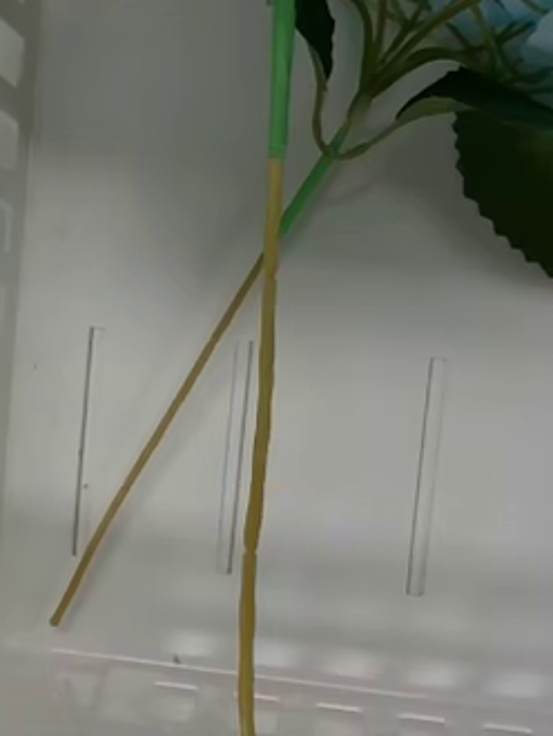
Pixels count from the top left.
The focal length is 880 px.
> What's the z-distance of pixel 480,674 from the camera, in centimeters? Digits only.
27.0
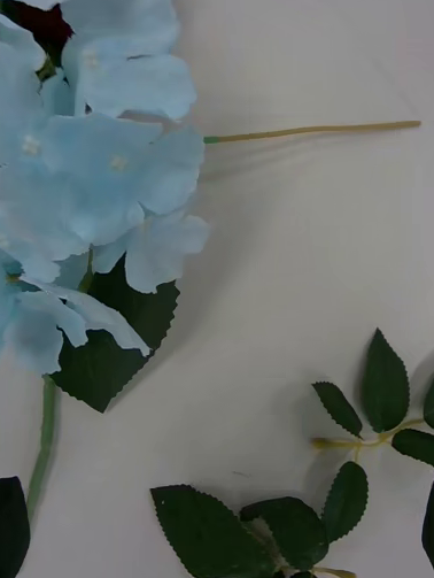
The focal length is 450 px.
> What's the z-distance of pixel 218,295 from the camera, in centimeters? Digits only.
24.5
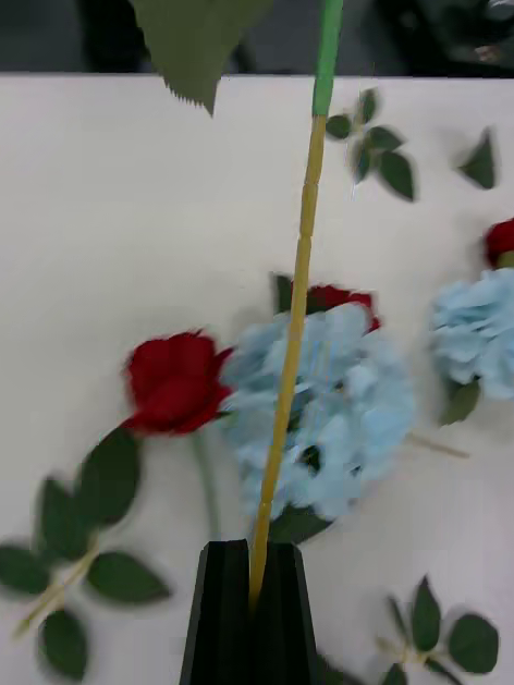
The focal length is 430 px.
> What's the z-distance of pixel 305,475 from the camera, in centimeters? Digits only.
31.0
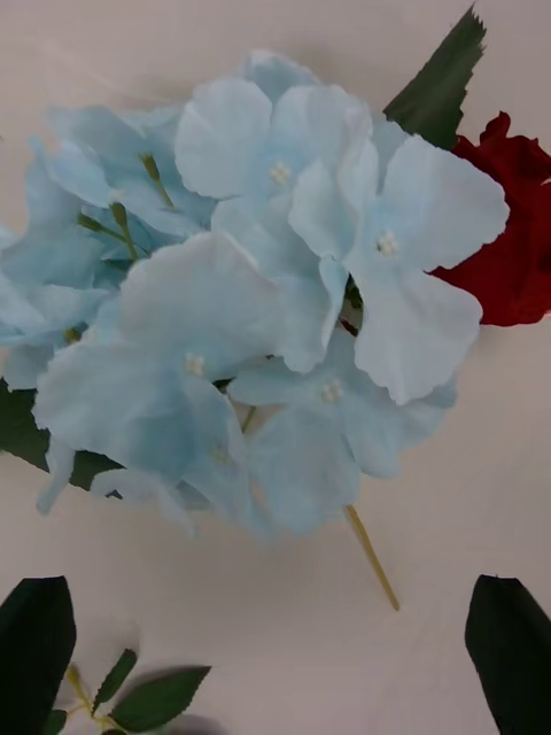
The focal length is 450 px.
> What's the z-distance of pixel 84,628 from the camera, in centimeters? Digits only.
23.5
